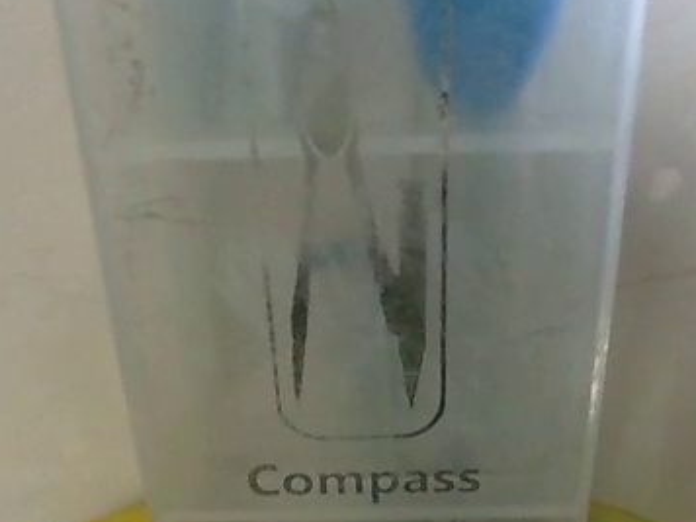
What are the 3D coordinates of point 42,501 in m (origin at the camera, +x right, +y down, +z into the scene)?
(-0.036, 0.028, 0.091)

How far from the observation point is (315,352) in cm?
6.3

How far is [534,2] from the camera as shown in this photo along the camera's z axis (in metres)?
0.05

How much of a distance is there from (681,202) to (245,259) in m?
0.04

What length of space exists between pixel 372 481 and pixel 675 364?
0.04 metres

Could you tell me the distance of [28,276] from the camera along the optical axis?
0.08 metres

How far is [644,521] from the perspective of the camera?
0.276 ft

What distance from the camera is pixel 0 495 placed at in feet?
0.30

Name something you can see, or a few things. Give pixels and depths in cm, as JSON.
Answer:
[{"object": "school supplies", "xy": [350, 290], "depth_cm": 6.1}]

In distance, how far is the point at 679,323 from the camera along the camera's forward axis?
7.9 centimetres

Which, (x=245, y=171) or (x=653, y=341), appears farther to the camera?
(x=653, y=341)

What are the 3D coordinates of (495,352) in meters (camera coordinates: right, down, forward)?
(0.012, 0.008, 0.063)

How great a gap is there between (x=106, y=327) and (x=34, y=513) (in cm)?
2.8

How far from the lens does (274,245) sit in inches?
2.37

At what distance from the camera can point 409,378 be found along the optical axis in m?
0.06

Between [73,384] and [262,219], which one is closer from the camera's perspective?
[262,219]
